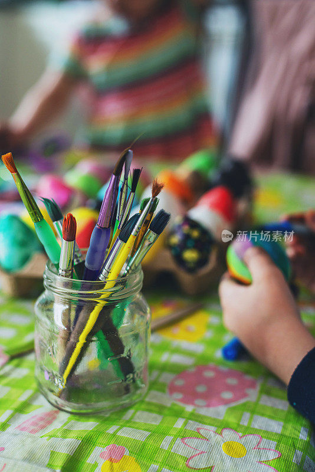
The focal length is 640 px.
which farther the glass mason jar at (91, 343) or the decorated egg with yellow dots at (190, 243): the decorated egg with yellow dots
the paintbrush at (112, 277) - width: 0.9 centimetres
object width the glass mason jar at (91, 343): 8.4 centimetres
camera-to-cardboard egg carton at (183, 276) distance: 65.9 centimetres
the decorated egg with yellow dots at (190, 243) measured width: 4.4 centimetres
